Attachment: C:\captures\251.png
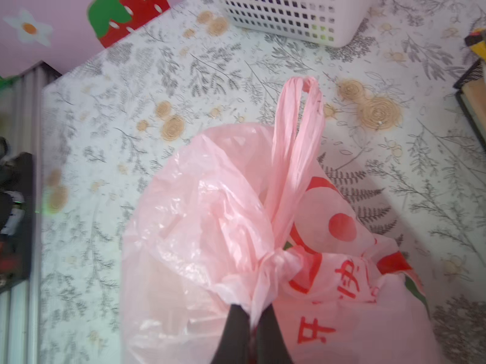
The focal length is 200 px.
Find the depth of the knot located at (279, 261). Approximately 8.5 cm
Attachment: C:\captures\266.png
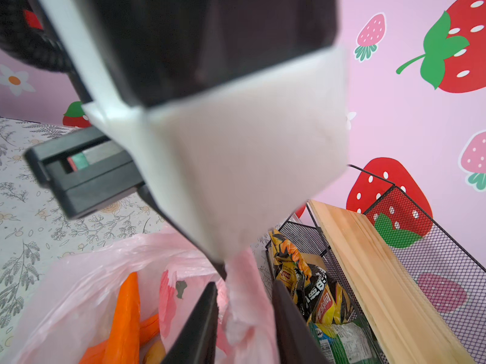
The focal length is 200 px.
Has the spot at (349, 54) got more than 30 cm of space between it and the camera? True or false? True
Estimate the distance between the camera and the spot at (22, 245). Approximately 29.5 cm
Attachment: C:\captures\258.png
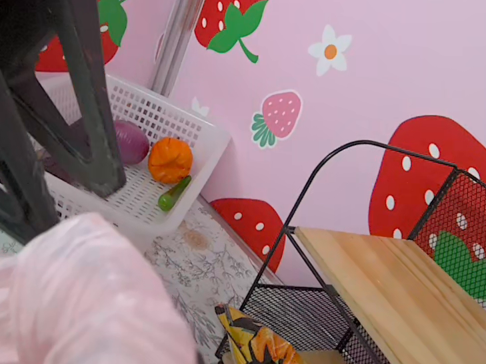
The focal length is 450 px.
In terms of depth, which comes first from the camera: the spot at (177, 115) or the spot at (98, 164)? The spot at (98, 164)
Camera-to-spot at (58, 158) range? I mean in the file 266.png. Approximately 7.6 cm
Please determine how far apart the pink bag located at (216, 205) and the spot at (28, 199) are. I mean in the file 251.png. Approximately 38.1 cm
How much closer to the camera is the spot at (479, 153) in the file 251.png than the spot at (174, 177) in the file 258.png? 49.5 cm
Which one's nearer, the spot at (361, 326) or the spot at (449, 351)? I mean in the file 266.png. The spot at (449, 351)
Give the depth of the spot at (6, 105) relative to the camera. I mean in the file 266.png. Approximately 48.2 cm
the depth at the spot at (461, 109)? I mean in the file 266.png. Approximately 36.8 cm
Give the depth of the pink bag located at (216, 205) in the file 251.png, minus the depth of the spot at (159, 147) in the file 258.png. -56.1 cm
